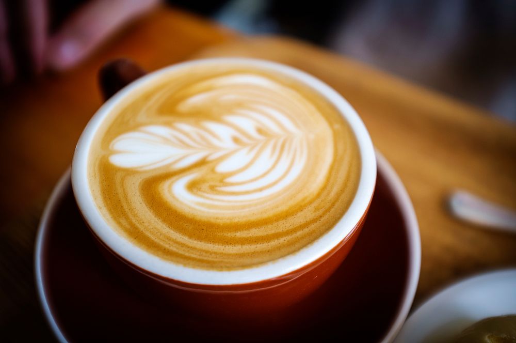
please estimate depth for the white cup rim About 0.194 m.
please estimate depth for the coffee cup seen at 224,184 About 0.224 m.
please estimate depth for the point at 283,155 About 0.233 m.
